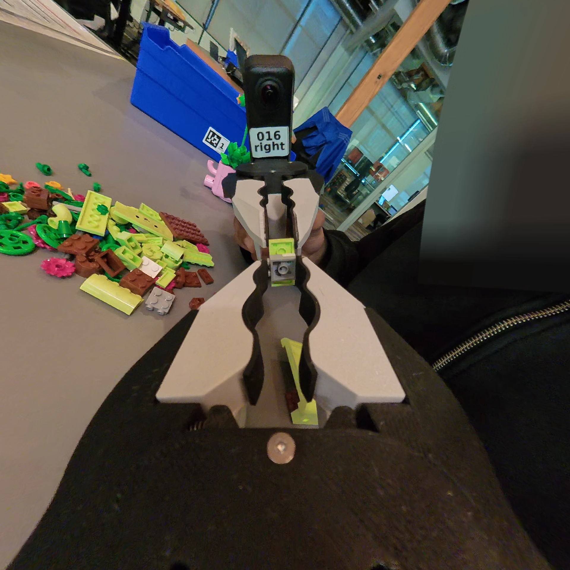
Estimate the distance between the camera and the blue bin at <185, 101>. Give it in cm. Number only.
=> 38.7
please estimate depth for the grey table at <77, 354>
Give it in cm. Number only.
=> 12.8
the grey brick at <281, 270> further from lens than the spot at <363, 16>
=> Nope.
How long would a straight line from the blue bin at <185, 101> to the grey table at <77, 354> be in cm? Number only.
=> 42.5
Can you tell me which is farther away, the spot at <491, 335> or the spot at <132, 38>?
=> spot at <132, 38>
